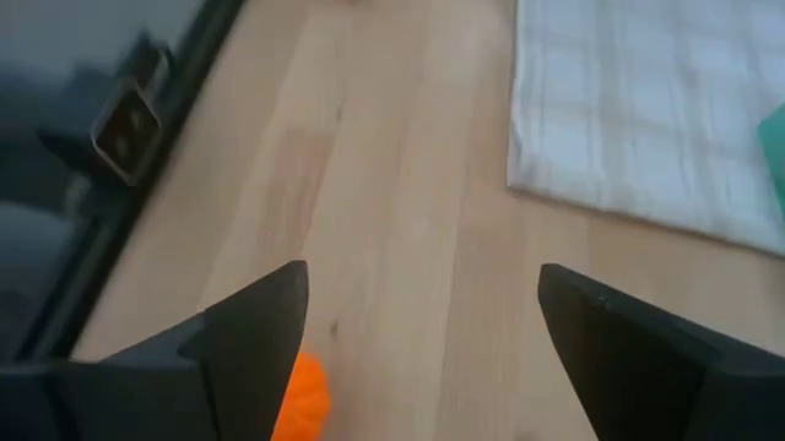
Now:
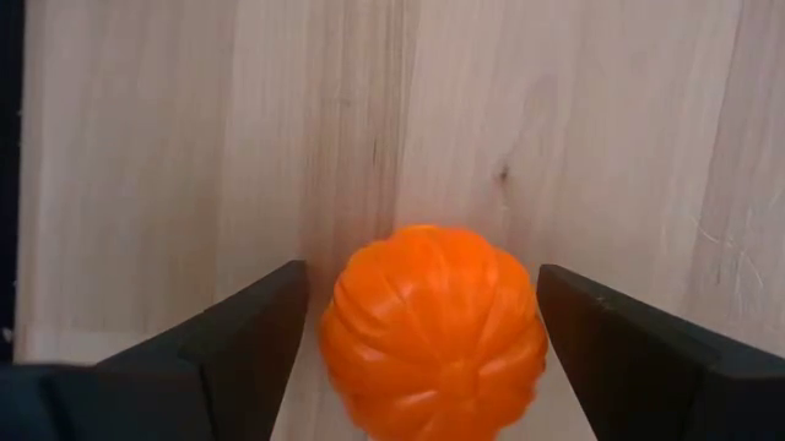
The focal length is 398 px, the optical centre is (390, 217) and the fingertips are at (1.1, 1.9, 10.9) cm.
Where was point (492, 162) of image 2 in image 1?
[328, 322]
